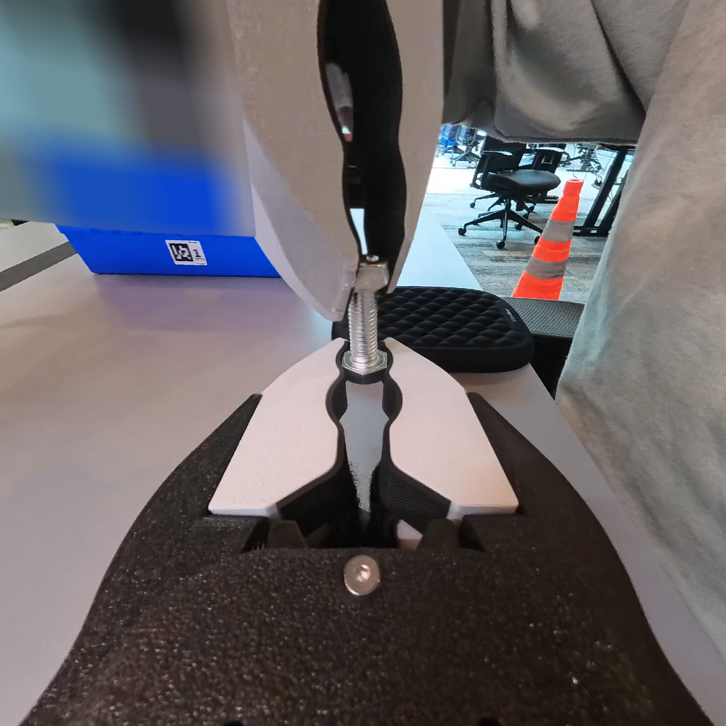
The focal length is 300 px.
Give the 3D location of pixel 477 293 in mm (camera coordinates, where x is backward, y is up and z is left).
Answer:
(-326, 74, -122)

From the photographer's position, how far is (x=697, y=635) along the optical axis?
129 mm

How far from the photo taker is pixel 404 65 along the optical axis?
7.3cm

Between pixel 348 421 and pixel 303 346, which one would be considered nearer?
pixel 348 421

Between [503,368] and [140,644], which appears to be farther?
[503,368]

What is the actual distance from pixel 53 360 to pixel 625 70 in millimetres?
479

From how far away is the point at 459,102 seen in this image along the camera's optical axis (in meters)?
0.24

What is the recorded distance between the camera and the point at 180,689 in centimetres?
3.9

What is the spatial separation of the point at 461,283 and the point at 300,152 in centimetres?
36.6

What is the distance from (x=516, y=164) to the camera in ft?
8.21

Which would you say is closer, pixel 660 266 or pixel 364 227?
pixel 364 227

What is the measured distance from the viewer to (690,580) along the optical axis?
5.74 inches

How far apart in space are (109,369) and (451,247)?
18.60 inches

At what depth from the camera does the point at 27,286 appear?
1.188 feet

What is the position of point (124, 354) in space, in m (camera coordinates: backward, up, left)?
(-0.268, 0.007, 0.209)

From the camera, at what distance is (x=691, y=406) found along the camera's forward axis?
0.507 feet

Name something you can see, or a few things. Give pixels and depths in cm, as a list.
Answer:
- table [157, 373]: 24.9 cm
- orange cone [550, 251]: 100.0 cm
- silver threaded bolt [362, 326]: 10.2 cm
- silver hex nut [365, 363]: 10.8 cm
- blue bin [157, 255]: 37.1 cm
- black office chair [518, 188]: 230.3 cm

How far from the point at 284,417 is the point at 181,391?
18.9cm
